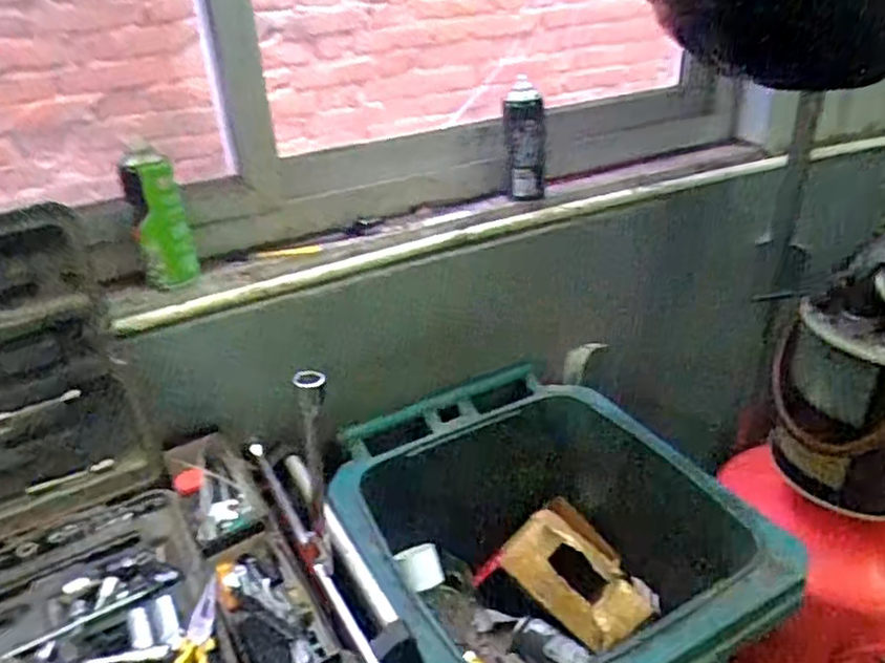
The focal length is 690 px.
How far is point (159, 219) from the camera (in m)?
0.834
